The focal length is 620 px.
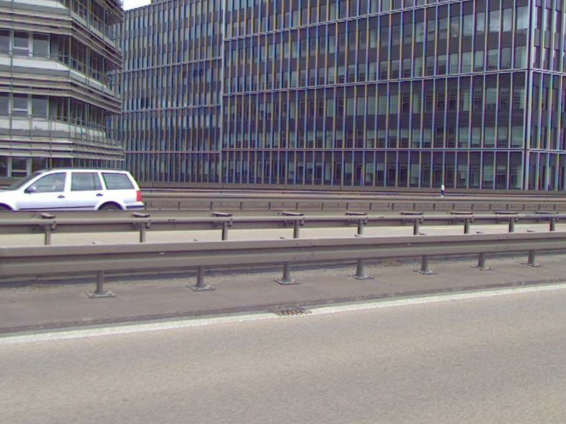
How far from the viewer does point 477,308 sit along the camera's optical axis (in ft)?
25.6

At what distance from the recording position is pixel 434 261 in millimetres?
10730

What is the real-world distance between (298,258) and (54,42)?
133 ft

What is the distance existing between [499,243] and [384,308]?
4.05 meters

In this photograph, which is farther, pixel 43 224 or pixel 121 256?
pixel 43 224

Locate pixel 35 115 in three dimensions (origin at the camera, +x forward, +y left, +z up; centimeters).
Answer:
(4374, 1787, 663)

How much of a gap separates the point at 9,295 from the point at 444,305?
5.19m

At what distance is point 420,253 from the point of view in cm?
1026

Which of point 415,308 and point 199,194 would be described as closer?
point 415,308

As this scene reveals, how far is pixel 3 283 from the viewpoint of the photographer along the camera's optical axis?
24.1 feet

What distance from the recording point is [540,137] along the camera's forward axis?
71.5 m

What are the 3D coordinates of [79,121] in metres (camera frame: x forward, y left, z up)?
(50.25, 16.82, 7.18)

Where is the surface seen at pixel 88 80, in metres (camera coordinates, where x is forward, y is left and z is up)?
(50.81, 16.23, 10.53)

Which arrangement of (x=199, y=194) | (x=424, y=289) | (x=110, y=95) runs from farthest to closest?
(x=110, y=95)
(x=199, y=194)
(x=424, y=289)

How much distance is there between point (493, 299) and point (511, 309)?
595mm

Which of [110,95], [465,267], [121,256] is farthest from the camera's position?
[110,95]

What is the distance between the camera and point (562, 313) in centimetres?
769

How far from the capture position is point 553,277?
1047cm

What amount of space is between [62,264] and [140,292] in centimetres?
104

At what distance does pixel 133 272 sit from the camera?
8.24 m

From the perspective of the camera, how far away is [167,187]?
1562cm

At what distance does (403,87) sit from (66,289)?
74.6 m

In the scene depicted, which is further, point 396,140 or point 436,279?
point 396,140
